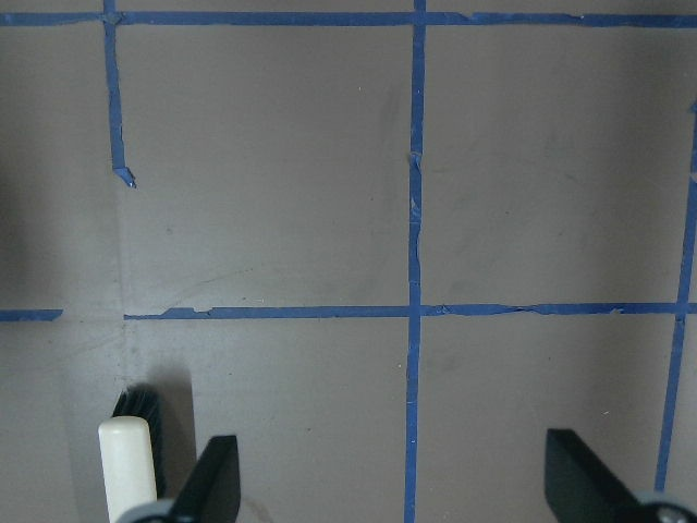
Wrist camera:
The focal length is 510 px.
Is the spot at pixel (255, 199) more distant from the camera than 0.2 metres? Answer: yes
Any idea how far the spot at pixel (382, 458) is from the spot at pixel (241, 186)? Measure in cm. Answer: I'd say 27.5 centimetres.
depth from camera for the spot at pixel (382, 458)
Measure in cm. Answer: That's 46.6 centimetres.
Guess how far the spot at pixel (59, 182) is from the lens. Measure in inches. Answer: Approximately 16.4 inches.
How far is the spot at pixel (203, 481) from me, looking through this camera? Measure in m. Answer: Estimated at 0.120 metres.
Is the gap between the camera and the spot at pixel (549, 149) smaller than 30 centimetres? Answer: no
